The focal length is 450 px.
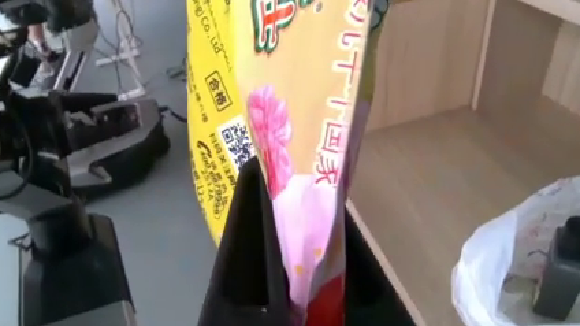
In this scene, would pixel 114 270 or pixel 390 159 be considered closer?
pixel 114 270

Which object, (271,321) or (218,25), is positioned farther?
(218,25)

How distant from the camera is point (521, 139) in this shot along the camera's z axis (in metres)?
0.854

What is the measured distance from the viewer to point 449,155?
0.843 m

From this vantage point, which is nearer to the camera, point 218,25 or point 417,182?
point 218,25

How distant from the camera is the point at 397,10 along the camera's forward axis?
79.2 cm

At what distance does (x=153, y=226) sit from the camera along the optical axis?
5.705 ft

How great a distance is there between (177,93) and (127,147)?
74.5 centimetres

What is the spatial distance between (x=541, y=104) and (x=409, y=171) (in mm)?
314

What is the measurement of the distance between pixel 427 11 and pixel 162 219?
1311 mm

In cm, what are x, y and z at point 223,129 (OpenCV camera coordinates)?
(-1.9, -0.9, 12.6)

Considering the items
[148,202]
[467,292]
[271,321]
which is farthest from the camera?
[148,202]

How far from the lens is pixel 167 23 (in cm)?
347.3

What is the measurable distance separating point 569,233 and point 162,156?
6.041ft

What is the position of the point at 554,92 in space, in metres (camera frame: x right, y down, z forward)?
(0.491, -0.130, 0.896)

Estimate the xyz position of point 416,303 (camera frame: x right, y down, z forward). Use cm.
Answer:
(16.7, 18.8, 60.2)

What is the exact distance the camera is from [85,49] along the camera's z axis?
1787mm

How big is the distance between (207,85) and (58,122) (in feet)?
1.622

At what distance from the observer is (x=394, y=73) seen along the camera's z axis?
86.5cm

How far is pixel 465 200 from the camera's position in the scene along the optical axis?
748 mm

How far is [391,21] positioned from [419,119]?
22.5cm

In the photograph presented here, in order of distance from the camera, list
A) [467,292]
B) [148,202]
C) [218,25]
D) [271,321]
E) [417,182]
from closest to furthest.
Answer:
[271,321]
[218,25]
[467,292]
[417,182]
[148,202]

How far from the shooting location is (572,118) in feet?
2.806
